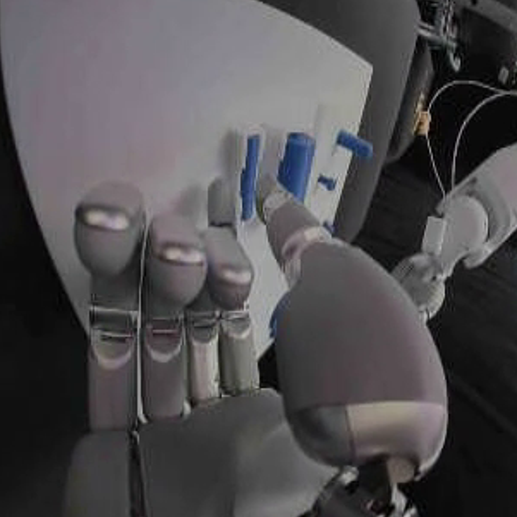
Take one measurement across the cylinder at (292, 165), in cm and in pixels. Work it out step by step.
True span ≈ 2.4 cm
Endpoints: (281, 163), (312, 169)
Span in pixels = √((312 − 281)² + (169 − 163)²) = 32 px
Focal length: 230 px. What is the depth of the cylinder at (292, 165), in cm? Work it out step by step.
Distance from the camera = focal length × true span ÷ span in pixels = 230 × 2.4 ÷ 32 = 17.2 cm
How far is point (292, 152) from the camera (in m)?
0.156
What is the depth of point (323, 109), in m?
0.209
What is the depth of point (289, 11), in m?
0.126
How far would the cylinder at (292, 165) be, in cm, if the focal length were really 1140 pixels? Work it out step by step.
Distance from the camera = focal length × true span ÷ span in pixels = 1140 × 2.4 ÷ 32 = 85.5 cm
